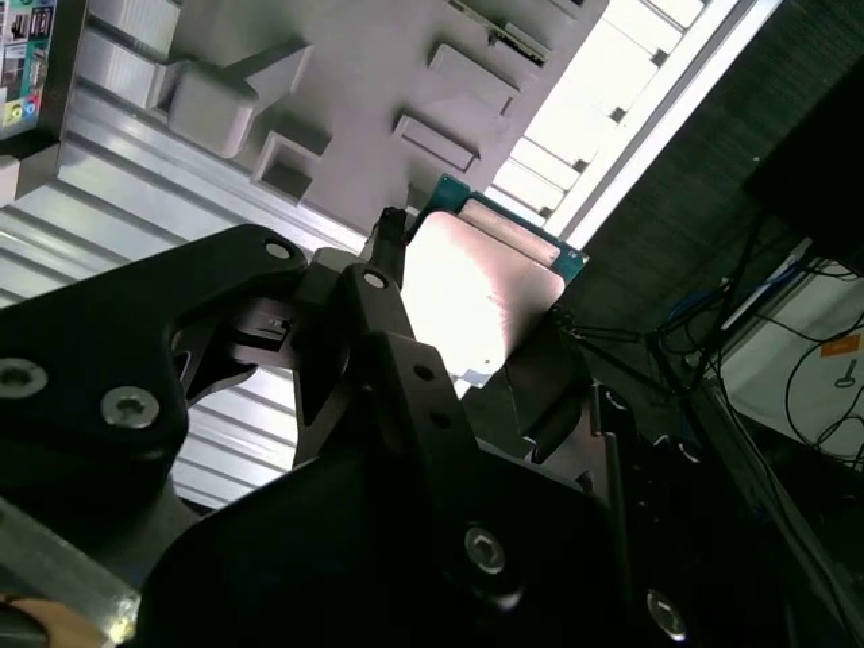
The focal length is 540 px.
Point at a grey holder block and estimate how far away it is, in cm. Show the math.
Pixel: (412, 131)
Edge pixels: (396, 123), (470, 166)
Size in the image = √((470 - 396)² + (166 - 123)²) = 86 px
True size ≈ 5.5 cm
Depth = focal length · true size / size in the image = 540 · 5.5 / 86 = 34.5 cm
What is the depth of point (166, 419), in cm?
6.3
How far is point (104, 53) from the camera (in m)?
0.33
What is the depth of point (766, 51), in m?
1.06
